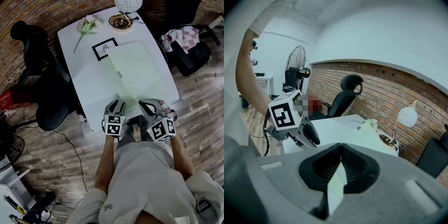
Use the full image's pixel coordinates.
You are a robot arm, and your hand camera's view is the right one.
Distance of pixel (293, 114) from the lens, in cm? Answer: 12.9 cm
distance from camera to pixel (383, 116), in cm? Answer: 62.2 cm
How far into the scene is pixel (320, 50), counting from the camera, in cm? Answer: 140.1 cm
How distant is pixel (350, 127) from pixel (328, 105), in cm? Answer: 69.7 cm
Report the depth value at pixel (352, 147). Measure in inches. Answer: 3.5 in
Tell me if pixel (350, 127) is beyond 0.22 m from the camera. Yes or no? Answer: yes
